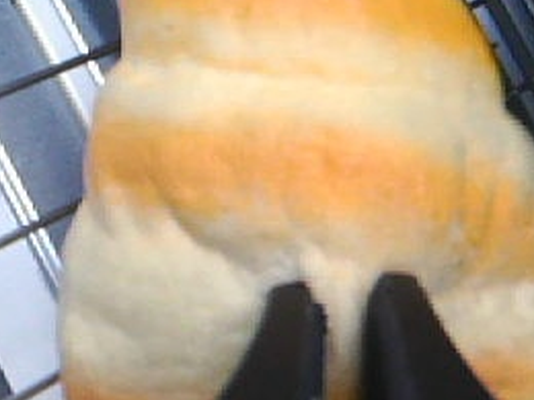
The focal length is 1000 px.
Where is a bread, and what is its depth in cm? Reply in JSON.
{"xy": [300, 122], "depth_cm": 11.6}
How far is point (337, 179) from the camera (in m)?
0.113
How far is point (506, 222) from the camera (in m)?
0.127
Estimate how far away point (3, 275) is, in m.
0.201
